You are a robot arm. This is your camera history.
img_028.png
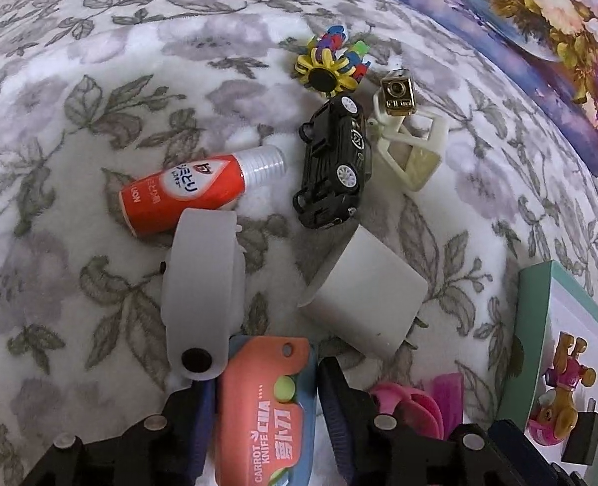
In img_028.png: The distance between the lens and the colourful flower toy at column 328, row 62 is 5.9 in.
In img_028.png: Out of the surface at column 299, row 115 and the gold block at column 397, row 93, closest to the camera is the gold block at column 397, row 93.
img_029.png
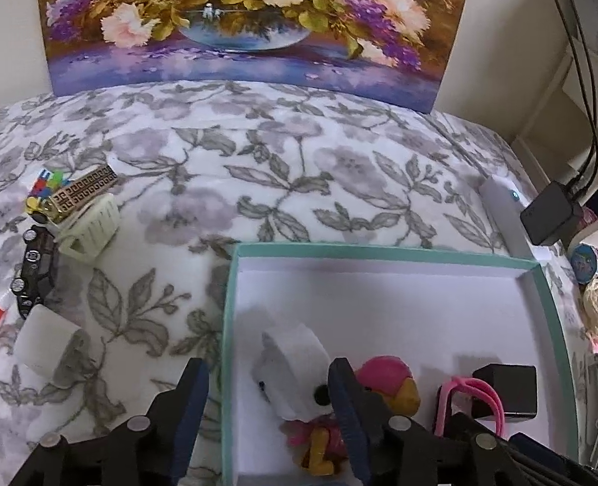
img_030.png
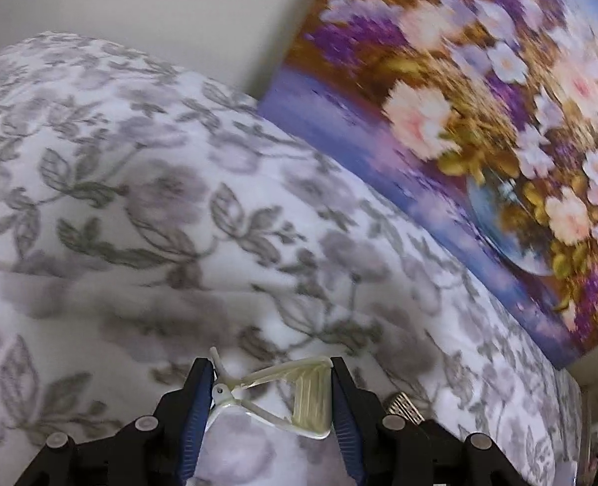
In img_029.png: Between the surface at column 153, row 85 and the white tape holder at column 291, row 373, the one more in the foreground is the white tape holder at column 291, row 373.
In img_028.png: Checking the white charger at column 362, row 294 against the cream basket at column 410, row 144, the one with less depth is the white charger.
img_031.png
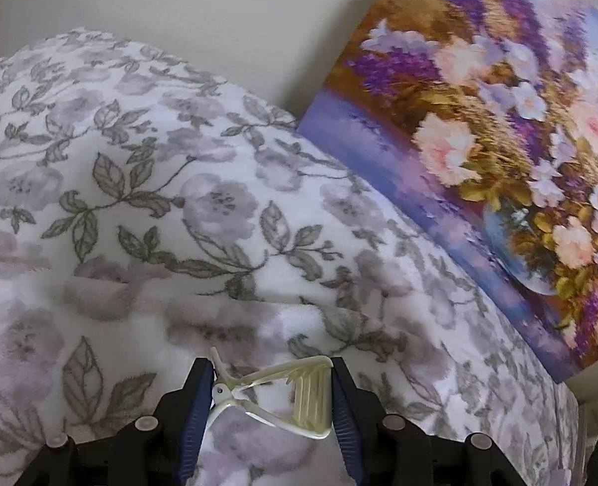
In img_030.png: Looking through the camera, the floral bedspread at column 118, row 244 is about 6.7 in away.
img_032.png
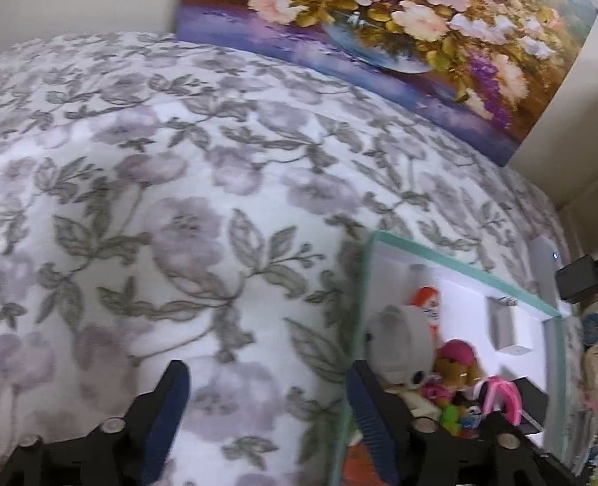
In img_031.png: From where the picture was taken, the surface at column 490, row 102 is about 9.7 in away.
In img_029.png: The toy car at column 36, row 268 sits 6.0 in from the camera.
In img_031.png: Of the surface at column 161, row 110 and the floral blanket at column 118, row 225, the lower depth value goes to the floral blanket at column 118, row 225.
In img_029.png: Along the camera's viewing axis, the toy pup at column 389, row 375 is 5.7 in out.
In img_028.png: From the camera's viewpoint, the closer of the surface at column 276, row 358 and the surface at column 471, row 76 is the surface at column 276, row 358.
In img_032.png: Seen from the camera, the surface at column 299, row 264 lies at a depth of 9.2 in.
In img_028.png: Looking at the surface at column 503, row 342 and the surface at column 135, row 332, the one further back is the surface at column 503, row 342.
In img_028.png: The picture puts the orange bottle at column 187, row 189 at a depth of 4.6 in.
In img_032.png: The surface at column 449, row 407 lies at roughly 6.1 in from the camera.
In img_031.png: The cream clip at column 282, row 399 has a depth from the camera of 6.8 in.
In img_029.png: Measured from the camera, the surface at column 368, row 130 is 13.5 in away.
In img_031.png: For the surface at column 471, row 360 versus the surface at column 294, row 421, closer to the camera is the surface at column 294, row 421.
